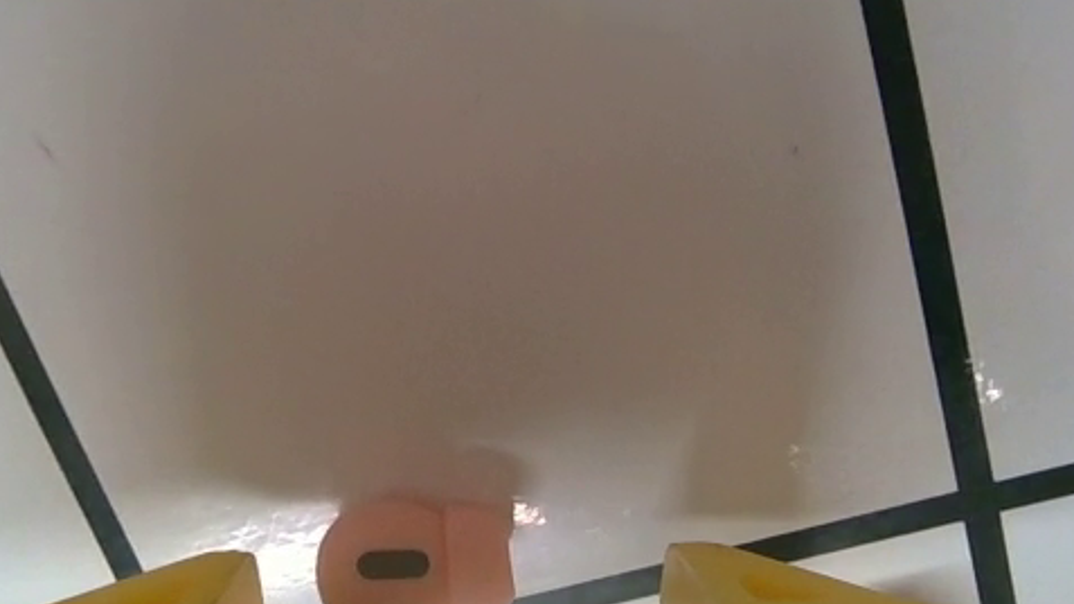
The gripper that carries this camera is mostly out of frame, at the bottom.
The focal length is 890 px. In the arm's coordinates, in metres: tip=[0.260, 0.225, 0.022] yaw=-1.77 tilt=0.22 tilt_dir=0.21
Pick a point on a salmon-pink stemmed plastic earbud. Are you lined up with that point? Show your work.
Salmon-pink stemmed plastic earbud: at (408, 569)
Spot straight below the gripper: (464, 558)
Gap right in the image ≈ -0.006 m
Gap up in the image ≈ -0.001 m
Image right, in the arm's axes = (cos(yaw), sin(yaw)) = (cos(-1.77), sin(-1.77)) = (-0.198, -0.980)
Image up, in the arm's axes = (-sin(yaw), cos(yaw)) = (0.980, -0.198)
Move = gap right × image right + gap up × image up = -0.006 × (-0.198, -0.980) + (-0.001) × (0.980, -0.198) = (0.000, 0.006) m
New position = tip + move = (0.260, 0.225) + (0.000, 0.006) = (0.260, 0.231) m
Length of the move = √(0.000² + 0.006²) = 0.006 m
Lined up (within 0.02 m)? 0.006 < 0.02, so yes
